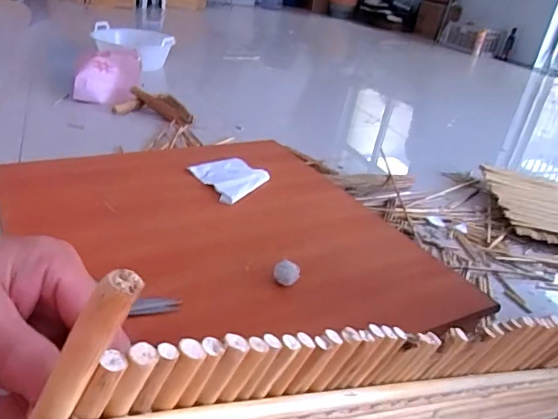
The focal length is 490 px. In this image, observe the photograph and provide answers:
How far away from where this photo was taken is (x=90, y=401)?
0.464ft

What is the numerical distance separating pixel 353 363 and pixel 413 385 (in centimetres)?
5.7

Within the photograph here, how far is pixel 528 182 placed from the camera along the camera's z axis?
70.44 inches

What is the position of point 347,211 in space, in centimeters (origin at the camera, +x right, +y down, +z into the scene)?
(13.8, 0.2, 102.6)

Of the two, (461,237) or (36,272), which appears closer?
(36,272)

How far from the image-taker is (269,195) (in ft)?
3.418

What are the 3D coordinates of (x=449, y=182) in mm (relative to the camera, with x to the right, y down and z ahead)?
(620, -106, 1863)

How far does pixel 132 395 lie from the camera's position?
0.488ft

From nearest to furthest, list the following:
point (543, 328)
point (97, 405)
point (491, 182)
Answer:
point (97, 405) → point (543, 328) → point (491, 182)

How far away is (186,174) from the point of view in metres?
1.038

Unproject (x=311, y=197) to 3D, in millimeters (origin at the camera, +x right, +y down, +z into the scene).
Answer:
(67, -28, 1042)

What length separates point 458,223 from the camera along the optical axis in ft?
4.956

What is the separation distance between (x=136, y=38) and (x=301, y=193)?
191.9 centimetres

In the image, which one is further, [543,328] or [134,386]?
[543,328]

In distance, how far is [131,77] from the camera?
2050 millimetres

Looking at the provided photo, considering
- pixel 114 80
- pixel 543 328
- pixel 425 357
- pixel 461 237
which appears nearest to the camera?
pixel 425 357

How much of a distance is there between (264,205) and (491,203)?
0.931 m

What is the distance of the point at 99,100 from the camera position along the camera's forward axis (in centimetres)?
199.2

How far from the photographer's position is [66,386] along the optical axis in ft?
0.438

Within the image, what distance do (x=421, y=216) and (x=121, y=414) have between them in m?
1.454

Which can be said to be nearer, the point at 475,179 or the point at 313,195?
the point at 313,195

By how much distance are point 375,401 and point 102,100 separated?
78.80 inches

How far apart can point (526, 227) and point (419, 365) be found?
1.404 m
